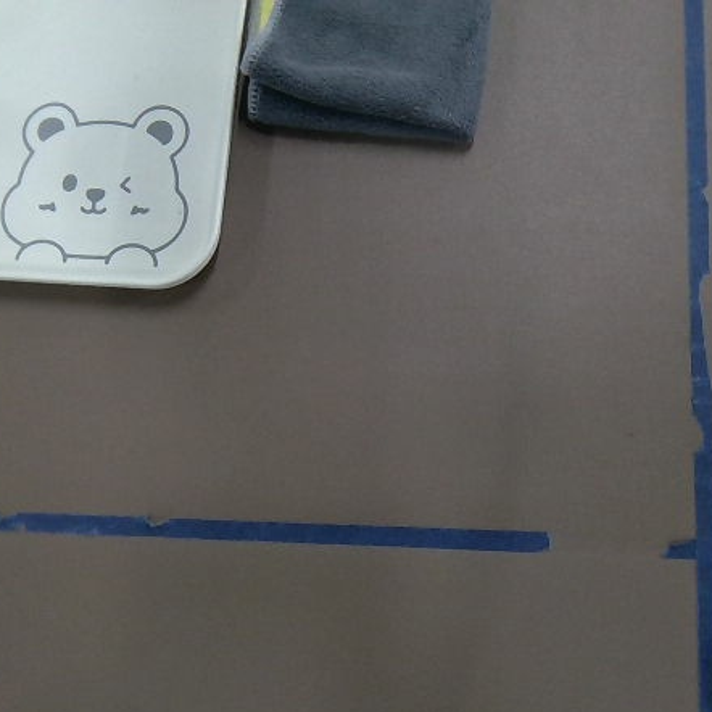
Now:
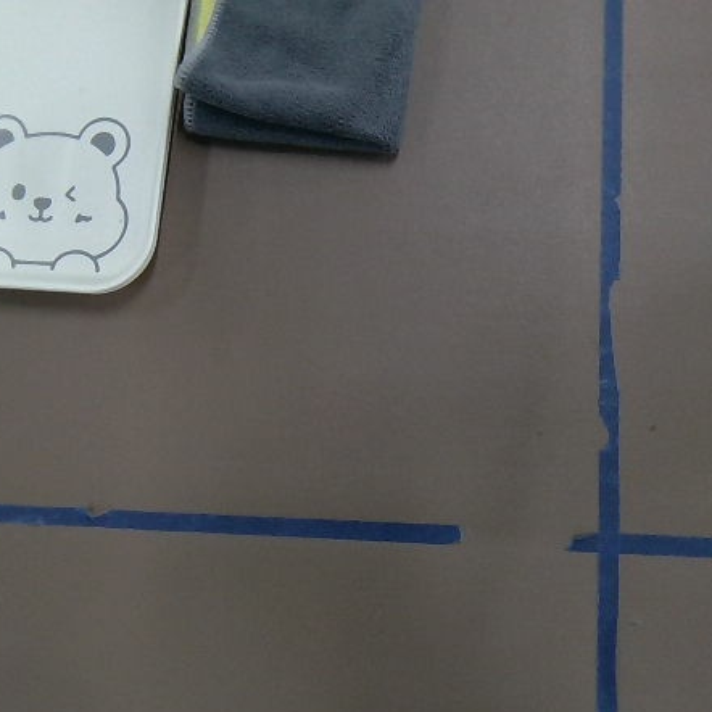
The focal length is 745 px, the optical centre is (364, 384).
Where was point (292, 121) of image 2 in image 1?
[364, 108]
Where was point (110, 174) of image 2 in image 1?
[168, 164]
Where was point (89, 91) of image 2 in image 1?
[144, 78]
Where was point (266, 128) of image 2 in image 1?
[335, 116]
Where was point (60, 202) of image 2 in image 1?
[114, 193]
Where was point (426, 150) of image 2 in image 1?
[502, 140]
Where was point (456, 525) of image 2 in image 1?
[544, 532]
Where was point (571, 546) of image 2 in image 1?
[667, 553]
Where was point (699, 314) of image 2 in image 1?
out of view
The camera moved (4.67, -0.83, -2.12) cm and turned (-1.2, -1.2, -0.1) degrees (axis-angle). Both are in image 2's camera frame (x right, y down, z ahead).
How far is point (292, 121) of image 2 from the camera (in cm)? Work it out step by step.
In image 1: (364, 108)
Lens distortion: small
Corrected for the turn = (364, 108) rotated by (1.2, 1.2, 0.1) degrees = (380, 90)
Parallax in x = 380 − 292 = 88 px
Pixels from centre = 380 − 364 = 16 px
Depth = (focal length × move right − pixels from centre × move ahead) ÷ parallax = (745 × 4.67 − 16 × (-2.12)) ÷ 88 = (3479.15 − (-33.92)) ÷ 88 = 3513.07 ÷ 88 = 39.9 cm
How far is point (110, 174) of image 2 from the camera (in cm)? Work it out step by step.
In image 1: (168, 164)
Lens distortion: small
Corrected for the turn = (168, 164) rotated by (1.2, 1.2, 0.1) degrees = (184, 148)
Parallax in x = 184 − 110 = 74 px
Pixels from centre = 184 − 364 = -180 px
Depth = (focal length × move right − pixels from centre × move ahead) ÷ parallax = (745 × 4.67 − (-180) × (-2.12)) ÷ 74 = (3479.15 − 381.6) ÷ 74 = 3097.55 ÷ 74 = 41.9 cm
